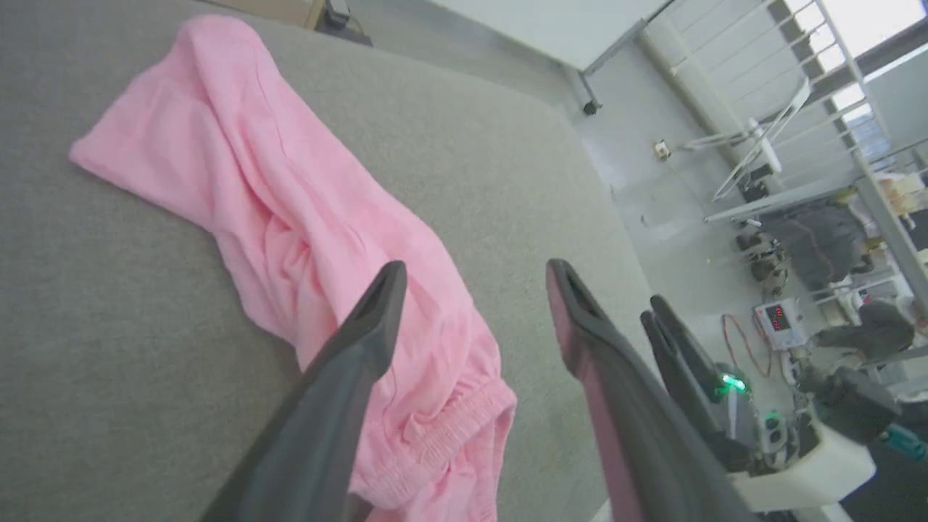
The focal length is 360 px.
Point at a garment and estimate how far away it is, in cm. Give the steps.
Location: (291, 218)
Opposite edges: (149, 70), (496, 494)
Size in pixels = √((496 − 149)² + (494 − 70)²) = 548 px
True size ≈ 30.5 cm
Distance from the camera = focal length × true size ÷ size in pixels = 360 × 30.5 ÷ 548 = 20.0 cm
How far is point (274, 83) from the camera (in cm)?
21.8
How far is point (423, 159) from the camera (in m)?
0.309
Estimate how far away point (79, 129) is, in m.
0.164
